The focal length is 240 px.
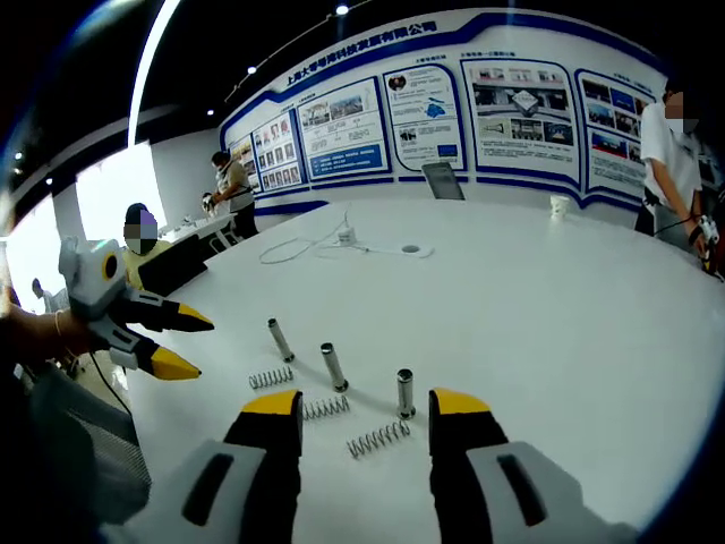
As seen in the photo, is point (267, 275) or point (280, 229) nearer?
point (267, 275)

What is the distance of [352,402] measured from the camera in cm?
20.7

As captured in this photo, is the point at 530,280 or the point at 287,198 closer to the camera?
the point at 530,280

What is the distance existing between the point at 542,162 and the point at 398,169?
1.382 metres

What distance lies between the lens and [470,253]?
0.461 m

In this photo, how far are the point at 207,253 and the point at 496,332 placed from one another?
251.6 cm

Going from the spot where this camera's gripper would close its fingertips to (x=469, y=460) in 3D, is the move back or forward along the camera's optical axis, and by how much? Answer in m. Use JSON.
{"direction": "back", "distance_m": 0.073}

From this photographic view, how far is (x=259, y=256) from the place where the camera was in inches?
25.39

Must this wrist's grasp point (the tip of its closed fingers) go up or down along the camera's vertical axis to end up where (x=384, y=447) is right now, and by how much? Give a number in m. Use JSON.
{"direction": "down", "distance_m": 0.075}

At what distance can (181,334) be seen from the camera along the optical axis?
0.338 m

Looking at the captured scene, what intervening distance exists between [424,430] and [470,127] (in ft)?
7.098

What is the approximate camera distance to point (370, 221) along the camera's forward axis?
77.9 centimetres

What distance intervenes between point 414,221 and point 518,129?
1.635 metres

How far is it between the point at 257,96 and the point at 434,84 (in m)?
2.664

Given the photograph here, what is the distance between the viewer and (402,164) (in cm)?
212.3

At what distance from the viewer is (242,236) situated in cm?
231.7

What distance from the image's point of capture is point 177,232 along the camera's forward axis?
83.06 inches

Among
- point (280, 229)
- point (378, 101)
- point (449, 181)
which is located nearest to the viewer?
point (280, 229)

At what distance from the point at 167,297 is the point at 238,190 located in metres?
2.060

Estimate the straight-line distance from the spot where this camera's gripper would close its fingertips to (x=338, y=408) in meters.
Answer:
0.100

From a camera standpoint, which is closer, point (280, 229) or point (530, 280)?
point (530, 280)

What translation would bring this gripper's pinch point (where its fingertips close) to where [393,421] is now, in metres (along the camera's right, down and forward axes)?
(0.020, 0.062, 0.058)

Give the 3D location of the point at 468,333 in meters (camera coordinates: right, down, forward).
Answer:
(0.123, 0.065, 0.265)

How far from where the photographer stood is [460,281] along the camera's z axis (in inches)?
14.64

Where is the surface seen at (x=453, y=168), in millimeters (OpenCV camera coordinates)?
(779, -1003, 1867)

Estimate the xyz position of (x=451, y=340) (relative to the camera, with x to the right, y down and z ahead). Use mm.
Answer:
(99, 71, 261)

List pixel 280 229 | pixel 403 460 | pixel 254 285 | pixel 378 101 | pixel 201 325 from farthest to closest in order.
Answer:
pixel 378 101 > pixel 280 229 > pixel 254 285 > pixel 201 325 > pixel 403 460
